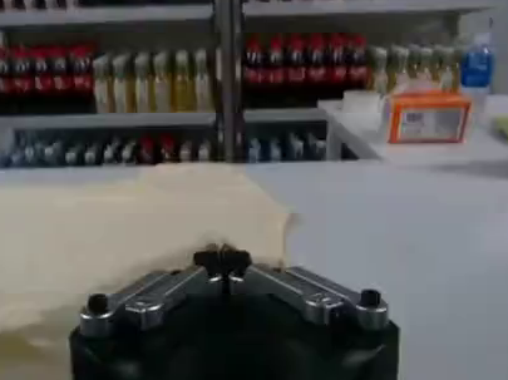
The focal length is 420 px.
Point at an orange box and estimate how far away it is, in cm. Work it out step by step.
Position in the image: (427, 112)
Opposite edges: (390, 116), (468, 116)
Span in pixels = 468 − 390 = 78 px
Real span ≈ 14.9 cm
Depth = focal length × real span ÷ span in pixels = 420 × 14.9 ÷ 78 = 80.2 cm
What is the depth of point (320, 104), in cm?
125.4
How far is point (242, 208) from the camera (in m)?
0.57
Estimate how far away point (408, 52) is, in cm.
141.3
